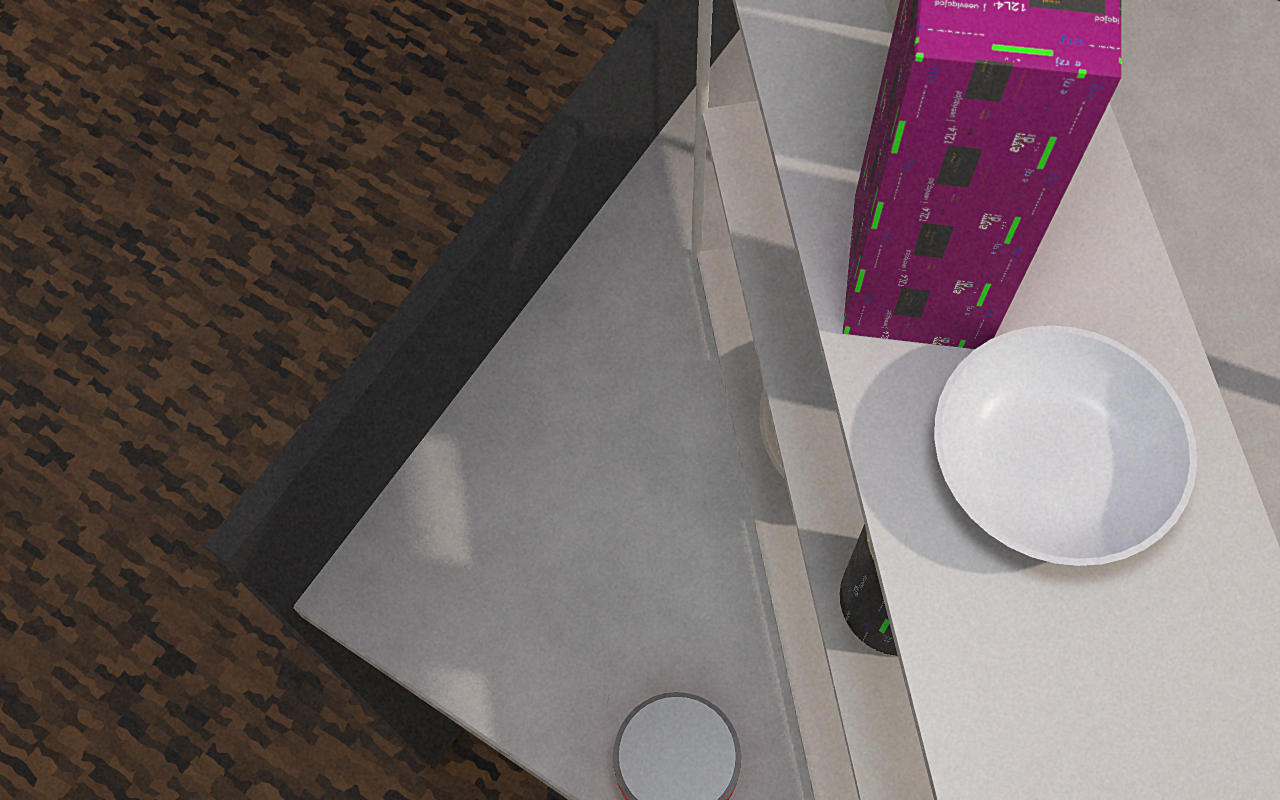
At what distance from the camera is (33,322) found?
1.847m

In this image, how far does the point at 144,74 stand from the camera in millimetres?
2015

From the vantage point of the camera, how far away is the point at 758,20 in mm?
700

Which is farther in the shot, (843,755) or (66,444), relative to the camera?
(66,444)

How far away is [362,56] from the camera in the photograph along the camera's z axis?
79.58 inches

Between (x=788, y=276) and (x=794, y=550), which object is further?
(x=794, y=550)

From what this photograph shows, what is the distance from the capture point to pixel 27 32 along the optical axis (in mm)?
2052

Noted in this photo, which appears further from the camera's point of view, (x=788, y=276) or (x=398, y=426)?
(x=398, y=426)

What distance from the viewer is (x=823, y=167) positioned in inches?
26.09

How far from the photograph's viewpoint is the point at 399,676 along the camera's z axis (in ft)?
3.119

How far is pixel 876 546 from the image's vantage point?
1.913ft

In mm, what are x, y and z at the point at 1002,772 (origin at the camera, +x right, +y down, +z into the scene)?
(146, 150, 543)

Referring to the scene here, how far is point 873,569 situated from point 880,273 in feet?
0.540

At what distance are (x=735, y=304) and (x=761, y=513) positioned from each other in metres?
0.174

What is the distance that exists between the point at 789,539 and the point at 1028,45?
0.581 meters

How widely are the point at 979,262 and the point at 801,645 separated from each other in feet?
1.504

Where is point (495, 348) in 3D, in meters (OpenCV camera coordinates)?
(-0.113, -0.040, 1.055)

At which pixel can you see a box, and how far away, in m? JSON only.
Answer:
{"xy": [972, 159], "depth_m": 0.488}
